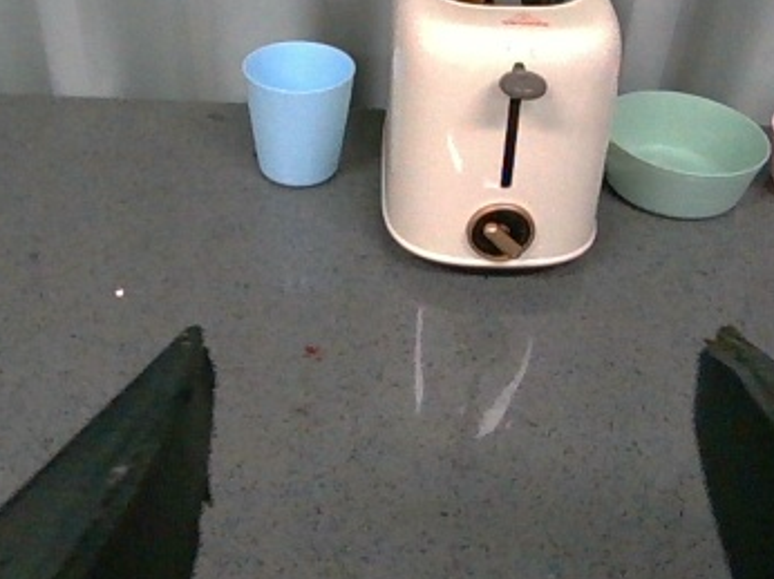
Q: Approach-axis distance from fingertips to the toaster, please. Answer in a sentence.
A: The along-axis distance from the fingertips to the toaster works out to 0.344 m.
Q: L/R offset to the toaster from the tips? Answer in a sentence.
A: The sideways correction needed to align the end effector with the toaster is 0.063 m to the right.
